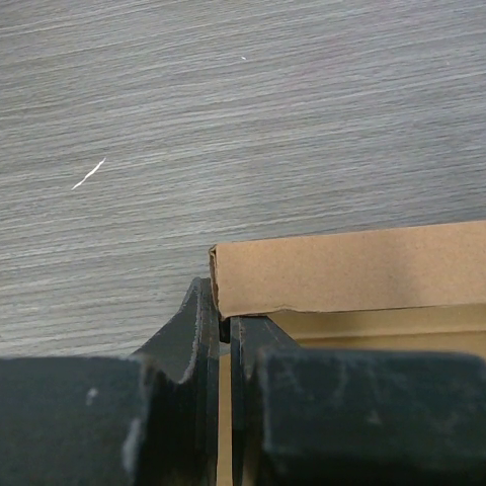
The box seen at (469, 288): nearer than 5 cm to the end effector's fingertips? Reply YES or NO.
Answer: NO.
